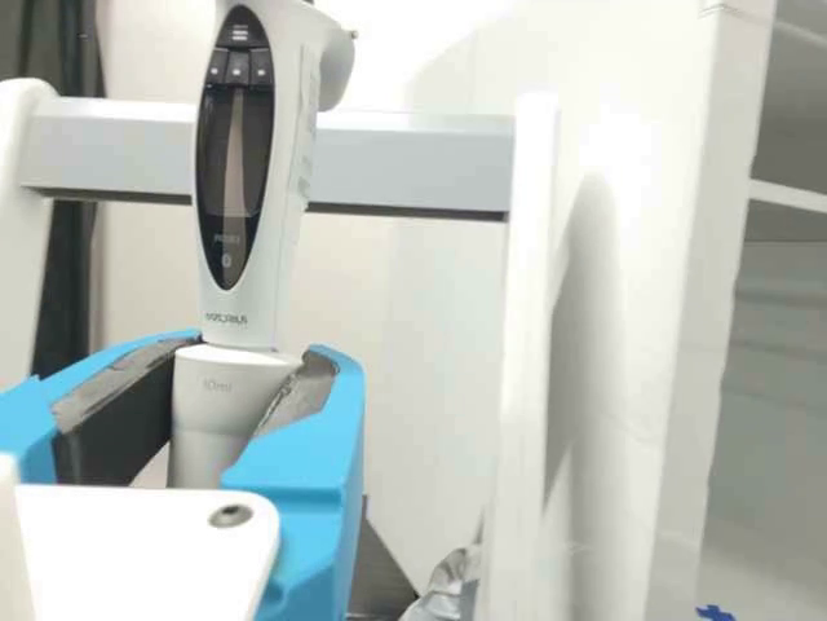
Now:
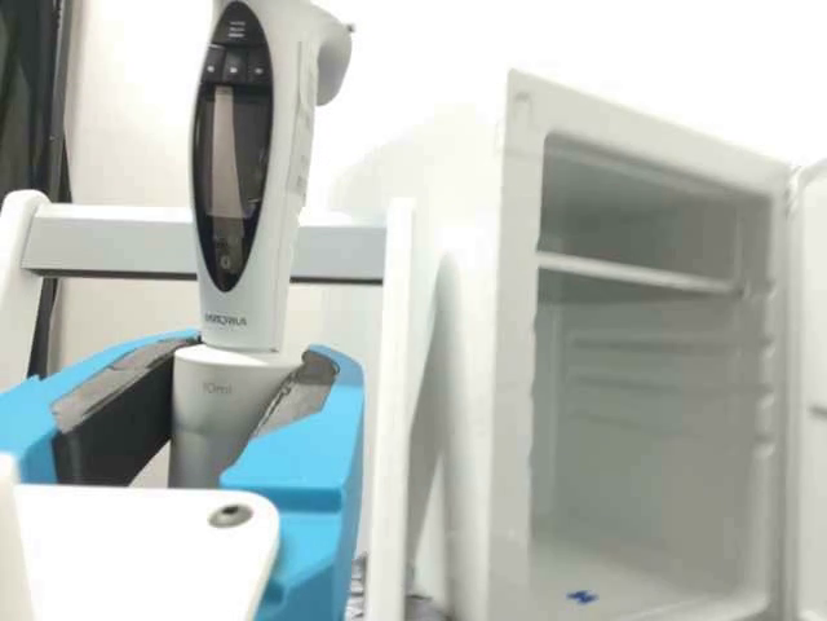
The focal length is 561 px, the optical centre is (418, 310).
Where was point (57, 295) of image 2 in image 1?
[99, 213]
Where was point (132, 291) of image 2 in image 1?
[177, 211]
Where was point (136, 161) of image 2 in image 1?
[175, 62]
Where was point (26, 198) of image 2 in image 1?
[22, 89]
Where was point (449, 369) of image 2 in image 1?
[590, 340]
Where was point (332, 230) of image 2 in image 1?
[436, 139]
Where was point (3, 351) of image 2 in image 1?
[1, 298]
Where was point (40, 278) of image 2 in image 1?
[47, 201]
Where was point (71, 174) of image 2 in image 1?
[107, 77]
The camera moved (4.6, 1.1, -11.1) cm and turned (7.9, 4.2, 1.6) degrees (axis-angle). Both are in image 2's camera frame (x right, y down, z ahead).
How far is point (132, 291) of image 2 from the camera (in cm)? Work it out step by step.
Match in image 1: (177, 211)
Lens distortion: small
Corrected for the turn = (177, 211) rotated by (-7.9, -4.2, -1.6) degrees = (129, 295)
Shift in y = 295 - 291 = 4 px, too small to triangulate
Depth by eye: about 120.4 cm
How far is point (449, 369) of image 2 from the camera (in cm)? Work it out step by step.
Match in image 1: (590, 340)
Lens distortion: small
Corrected for the turn = (590, 340) rotated by (-7.9, -4.2, -1.6) degrees = (550, 413)
Shift in x = 550 - 449 = 101 px
Pixels from centre = 550 - 418 = 132 px
Depth = (focal length * move right - pixels from centre * move ahead) / shift = (561 * 4.6 - 132 * (-11.1)) / 101 = (2580.6 - (-1465.2)) / 101 = 4045.8 / 101 = 40.1 cm
